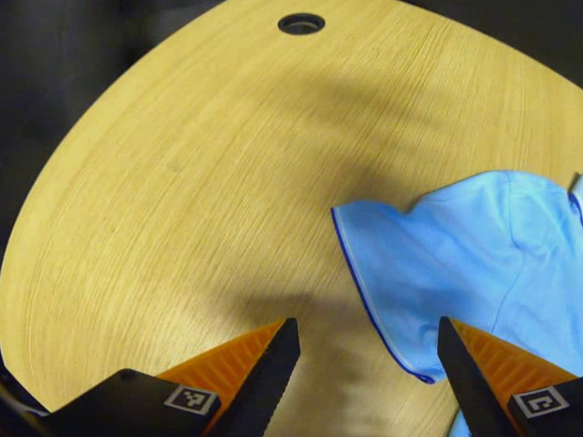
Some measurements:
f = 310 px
Which is farther out, point (522, 56) or point (219, 234)?
Answer:
My answer is point (522, 56).
Which is farther out, point (513, 40) or point (461, 254)?
Answer:
My answer is point (513, 40).
Which is farther out, point (574, 94) or point (181, 319)?
Answer:
My answer is point (574, 94).
What depth would a depth sensor at the camera report for point (534, 86) in cm?
Answer:
I'd say 23.8 centimeters.
What's the length of the vector from point (513, 40) to point (522, 56) in cm?
Answer:
Best guess: 2.8 centimeters.
Report the point-to-point distance between point (461, 254) and point (181, 319). In cm, please.
Answer:
Roughly 21.1 centimeters.
